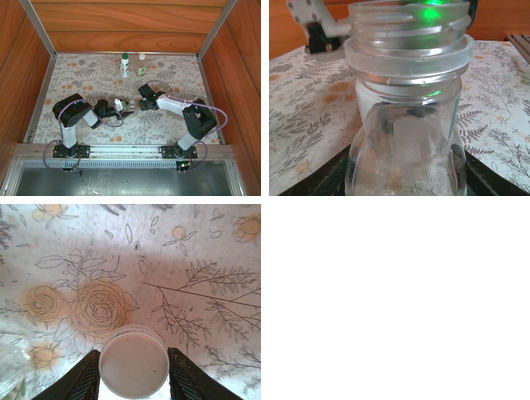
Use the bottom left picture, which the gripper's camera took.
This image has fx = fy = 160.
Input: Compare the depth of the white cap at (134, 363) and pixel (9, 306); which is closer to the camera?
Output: The white cap at (134, 363).
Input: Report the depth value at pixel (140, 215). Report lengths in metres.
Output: Roughly 0.108 m.
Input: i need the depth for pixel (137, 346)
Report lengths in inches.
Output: Roughly 3.5 in.
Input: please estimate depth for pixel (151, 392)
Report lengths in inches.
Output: Roughly 3.4 in.
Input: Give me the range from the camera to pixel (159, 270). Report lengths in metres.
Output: Roughly 0.111 m.
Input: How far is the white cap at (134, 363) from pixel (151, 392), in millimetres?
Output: Roughly 18 mm.
